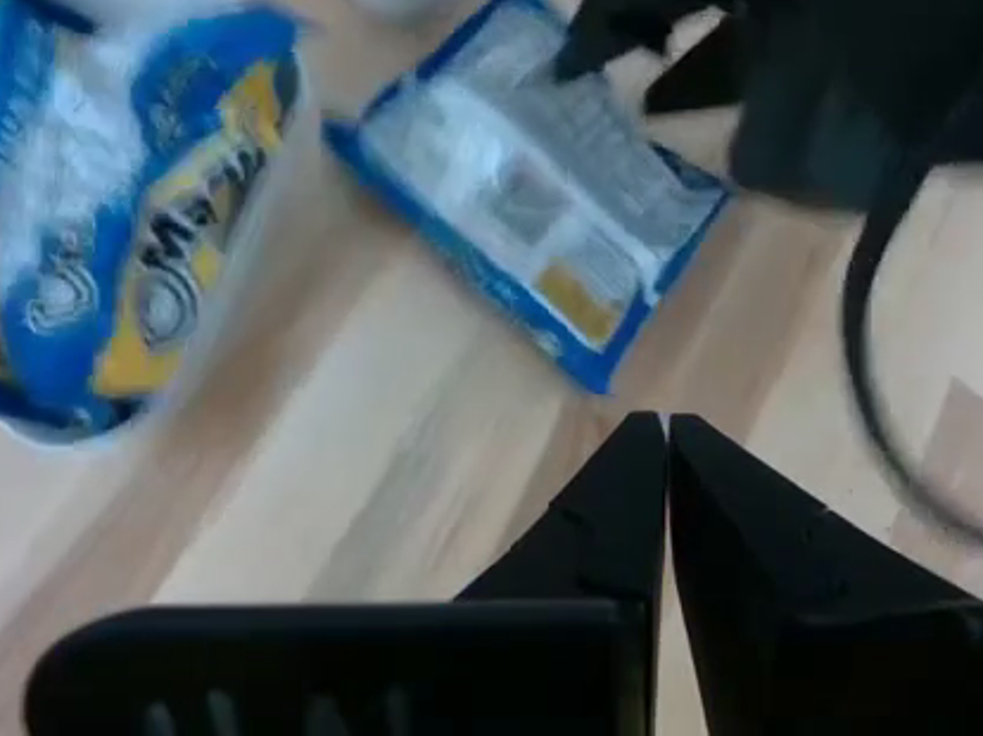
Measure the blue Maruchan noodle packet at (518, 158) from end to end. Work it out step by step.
Real size: about 14.4 cm
Endpoints: (426, 59), (654, 304)
Apparent size = sqrt((654 - 426)^2 + (304 - 59)^2) = 335 px
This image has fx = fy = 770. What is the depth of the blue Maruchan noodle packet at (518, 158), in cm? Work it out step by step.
Depth = focal length * real size / apparent size = 770 * 14.4 / 335 = 33.1 cm
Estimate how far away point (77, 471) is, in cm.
27.2
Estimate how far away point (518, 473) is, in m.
0.327
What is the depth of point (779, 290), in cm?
39.0
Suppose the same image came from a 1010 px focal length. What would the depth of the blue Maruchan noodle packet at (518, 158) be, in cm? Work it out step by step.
Depth = focal length * real size / apparent size = 1010 * 14.4 / 335 = 43.4 cm
